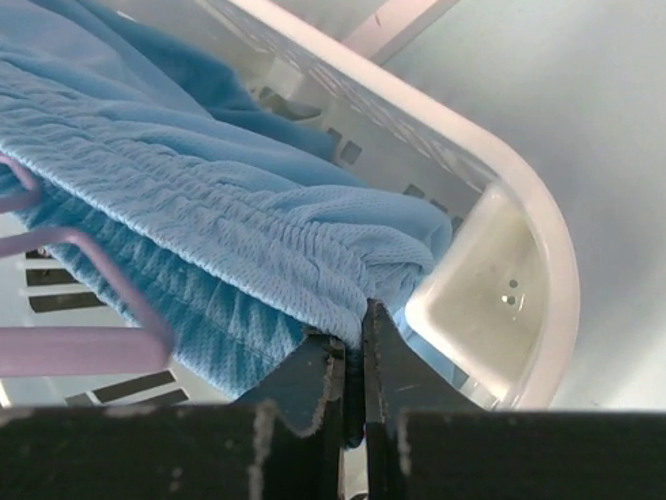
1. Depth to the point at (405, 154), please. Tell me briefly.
Estimated at 15.8 in.
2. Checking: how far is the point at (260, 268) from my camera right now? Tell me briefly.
Approximately 5.2 in.
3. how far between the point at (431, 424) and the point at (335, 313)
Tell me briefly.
The distance is about 3.5 in.
